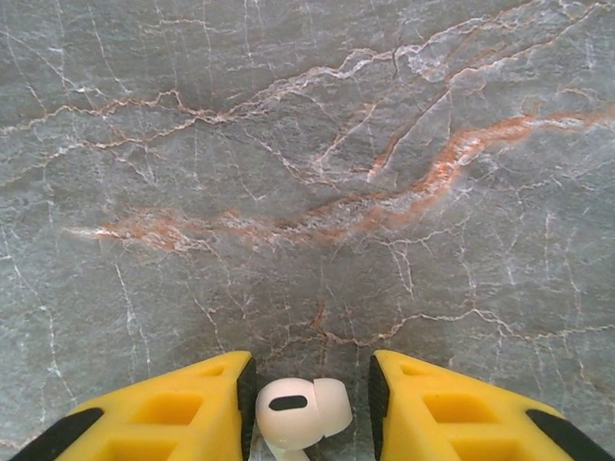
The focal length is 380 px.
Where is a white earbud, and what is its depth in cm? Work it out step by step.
Pixel: (300, 412)
Opposite edges: (257, 419), (351, 419)
Size in the image = 351 - 257 = 94 px
Actual size ~ 2.2 cm
Depth = focal length * actual size / size in the image = 380 * 2.2 / 94 = 8.9 cm
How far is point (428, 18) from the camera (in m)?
0.096
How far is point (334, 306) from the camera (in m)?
0.095
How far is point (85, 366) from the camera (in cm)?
9.8
